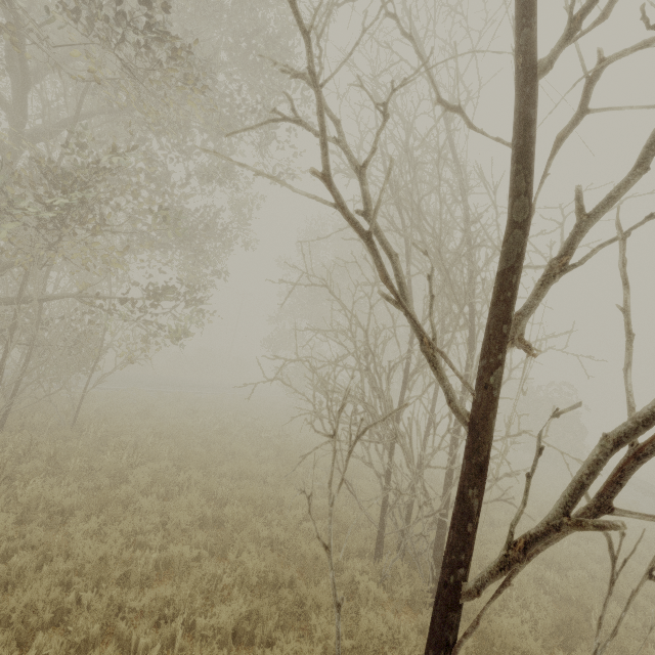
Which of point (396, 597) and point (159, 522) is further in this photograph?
point (159, 522)

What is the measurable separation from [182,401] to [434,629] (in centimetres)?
1734

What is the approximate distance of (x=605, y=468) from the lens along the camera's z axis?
25484mm

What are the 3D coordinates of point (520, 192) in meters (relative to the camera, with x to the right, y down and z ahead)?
(1.08, -0.76, 1.84)

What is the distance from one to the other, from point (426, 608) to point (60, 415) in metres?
11.5

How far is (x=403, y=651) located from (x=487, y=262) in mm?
5581

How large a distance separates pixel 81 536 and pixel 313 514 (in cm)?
467

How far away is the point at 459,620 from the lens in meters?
1.71

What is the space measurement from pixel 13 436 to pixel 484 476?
938 centimetres

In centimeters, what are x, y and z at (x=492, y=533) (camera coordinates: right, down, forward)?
(420, 524, 833)

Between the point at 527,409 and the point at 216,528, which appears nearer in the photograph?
the point at 216,528

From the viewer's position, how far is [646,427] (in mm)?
1105

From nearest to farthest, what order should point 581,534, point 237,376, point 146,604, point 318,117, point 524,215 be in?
1. point 524,215
2. point 318,117
3. point 146,604
4. point 581,534
5. point 237,376

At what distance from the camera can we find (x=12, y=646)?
3.22 m

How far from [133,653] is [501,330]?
518 centimetres

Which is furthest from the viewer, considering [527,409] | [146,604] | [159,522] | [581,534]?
[527,409]

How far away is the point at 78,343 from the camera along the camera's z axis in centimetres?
1062

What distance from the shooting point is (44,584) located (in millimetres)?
3850

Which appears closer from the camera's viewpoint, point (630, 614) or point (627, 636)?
point (627, 636)

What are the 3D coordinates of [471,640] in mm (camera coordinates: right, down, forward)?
(1878, 4084, 4277)

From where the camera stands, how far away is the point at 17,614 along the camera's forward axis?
12.2 ft

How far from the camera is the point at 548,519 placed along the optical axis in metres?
1.35

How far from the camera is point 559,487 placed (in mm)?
16172
